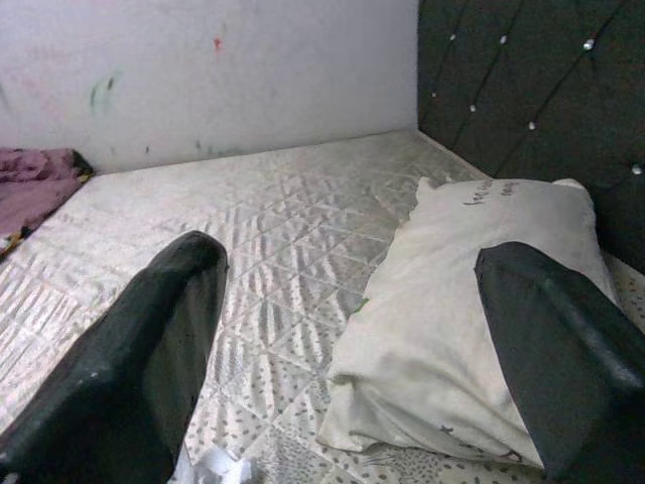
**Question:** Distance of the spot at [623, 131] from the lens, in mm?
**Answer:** 674mm

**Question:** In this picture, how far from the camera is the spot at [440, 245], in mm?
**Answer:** 559mm

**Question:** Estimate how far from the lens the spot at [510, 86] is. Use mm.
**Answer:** 938mm

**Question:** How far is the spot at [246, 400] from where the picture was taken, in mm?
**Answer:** 543mm

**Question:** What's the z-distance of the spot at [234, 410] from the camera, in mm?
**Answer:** 531mm

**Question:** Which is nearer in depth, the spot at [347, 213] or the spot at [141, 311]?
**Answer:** The spot at [141, 311]

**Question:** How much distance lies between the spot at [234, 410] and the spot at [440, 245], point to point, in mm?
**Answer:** 349mm

